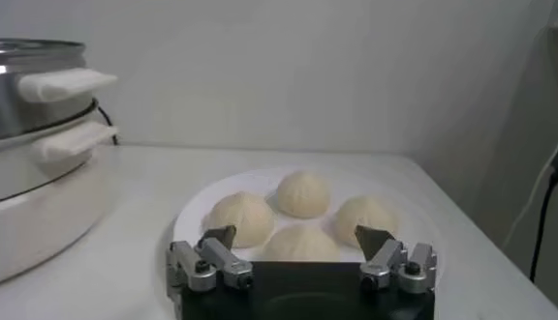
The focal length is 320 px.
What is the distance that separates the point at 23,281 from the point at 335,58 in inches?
21.24

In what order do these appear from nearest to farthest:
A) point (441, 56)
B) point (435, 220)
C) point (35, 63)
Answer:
point (35, 63)
point (435, 220)
point (441, 56)

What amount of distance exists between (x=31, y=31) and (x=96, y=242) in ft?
1.47

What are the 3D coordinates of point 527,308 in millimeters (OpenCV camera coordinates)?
(268, 161, 338)

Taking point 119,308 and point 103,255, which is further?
point 103,255

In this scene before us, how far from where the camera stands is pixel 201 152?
2.232ft

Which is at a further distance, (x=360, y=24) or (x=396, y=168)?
(x=396, y=168)

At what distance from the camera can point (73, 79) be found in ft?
1.06

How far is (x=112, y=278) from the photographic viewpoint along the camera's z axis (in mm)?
347

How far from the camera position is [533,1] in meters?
0.52

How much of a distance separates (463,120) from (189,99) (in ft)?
1.75

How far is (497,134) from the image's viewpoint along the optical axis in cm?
61.6

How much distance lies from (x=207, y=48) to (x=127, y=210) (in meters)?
0.31

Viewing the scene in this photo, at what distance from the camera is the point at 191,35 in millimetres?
567

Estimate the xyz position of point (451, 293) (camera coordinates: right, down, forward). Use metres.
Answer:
(0.195, 0.151, 0.355)

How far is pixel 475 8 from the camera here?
52.8cm

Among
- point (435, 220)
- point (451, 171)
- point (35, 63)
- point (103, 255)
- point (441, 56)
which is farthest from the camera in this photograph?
point (451, 171)

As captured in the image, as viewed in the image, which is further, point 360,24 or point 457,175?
point 457,175

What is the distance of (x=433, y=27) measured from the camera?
54.2 centimetres

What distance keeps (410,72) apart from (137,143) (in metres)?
0.55

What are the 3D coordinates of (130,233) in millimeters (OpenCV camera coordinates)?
(-196, 97, 420)

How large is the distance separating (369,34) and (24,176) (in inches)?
20.80

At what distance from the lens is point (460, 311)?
0.33 m
